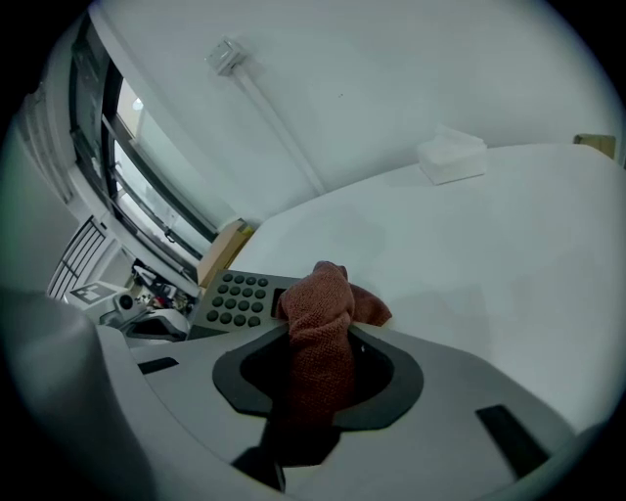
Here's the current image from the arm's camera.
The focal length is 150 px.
Prompt: Would the reddish-brown cloth at (327, 294) be more than 5 cm from the camera in this shot? Reply YES or NO.
Response: YES

Prompt: How far does the reddish-brown cloth at (327, 294) sit from point (194, 239)? Use centimeters.
Response: about 198.0 cm

Prompt: What is the direct line distance between point (379, 211) and point (275, 114)? Use centimeters.
Response: about 37.2 cm

